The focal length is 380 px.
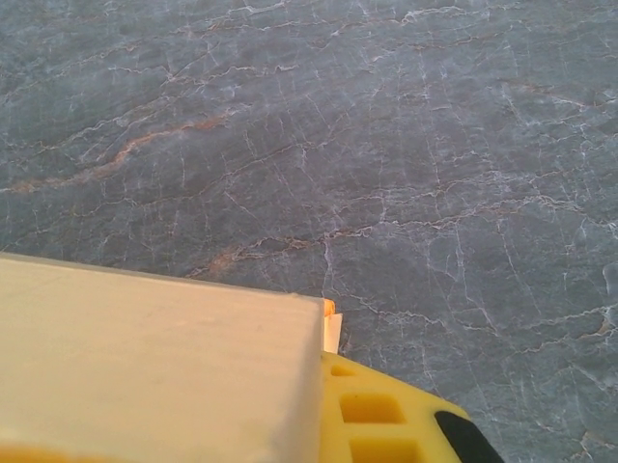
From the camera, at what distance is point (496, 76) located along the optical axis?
9.08 inches

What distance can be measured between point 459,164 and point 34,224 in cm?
27.6

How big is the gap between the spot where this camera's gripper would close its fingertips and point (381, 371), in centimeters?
10.3

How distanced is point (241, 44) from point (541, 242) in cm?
23.7

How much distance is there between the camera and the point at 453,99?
9.06 inches

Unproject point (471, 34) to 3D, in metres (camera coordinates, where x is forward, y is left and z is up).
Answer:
(0.245, -0.104, 0.127)

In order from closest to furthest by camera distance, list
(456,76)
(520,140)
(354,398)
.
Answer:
(354,398) < (520,140) < (456,76)

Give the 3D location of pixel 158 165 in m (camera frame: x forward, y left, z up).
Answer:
(0.251, 0.103, 0.042)

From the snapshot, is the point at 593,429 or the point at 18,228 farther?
the point at 18,228

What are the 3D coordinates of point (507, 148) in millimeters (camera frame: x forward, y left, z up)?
(214, -111, 46)

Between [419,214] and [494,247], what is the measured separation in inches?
1.65

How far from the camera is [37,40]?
0.318 m

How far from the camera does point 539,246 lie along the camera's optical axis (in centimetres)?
19.2

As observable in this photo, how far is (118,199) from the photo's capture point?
0.247 meters

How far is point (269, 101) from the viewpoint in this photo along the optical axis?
0.831 feet

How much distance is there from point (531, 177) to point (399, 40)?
0.126 meters

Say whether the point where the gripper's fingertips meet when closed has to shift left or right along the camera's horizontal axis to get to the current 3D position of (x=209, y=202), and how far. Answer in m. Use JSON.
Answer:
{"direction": "left", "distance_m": 0.065}

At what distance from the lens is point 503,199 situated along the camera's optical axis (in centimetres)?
20.4

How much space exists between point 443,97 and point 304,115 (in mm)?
87

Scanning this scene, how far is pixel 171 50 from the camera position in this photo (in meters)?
0.287

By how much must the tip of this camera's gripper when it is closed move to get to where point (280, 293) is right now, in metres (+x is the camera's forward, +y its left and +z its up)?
(0.114, 0.018, -0.001)

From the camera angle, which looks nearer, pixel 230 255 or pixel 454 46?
pixel 230 255

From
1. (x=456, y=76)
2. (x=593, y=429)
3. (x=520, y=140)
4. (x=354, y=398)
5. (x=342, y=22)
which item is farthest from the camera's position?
(x=342, y=22)

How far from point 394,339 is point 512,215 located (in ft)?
0.299

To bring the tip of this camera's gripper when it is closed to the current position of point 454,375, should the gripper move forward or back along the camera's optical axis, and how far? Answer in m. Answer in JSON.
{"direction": "forward", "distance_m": 0.085}

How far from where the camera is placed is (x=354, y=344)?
0.191 metres

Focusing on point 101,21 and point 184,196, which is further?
point 101,21
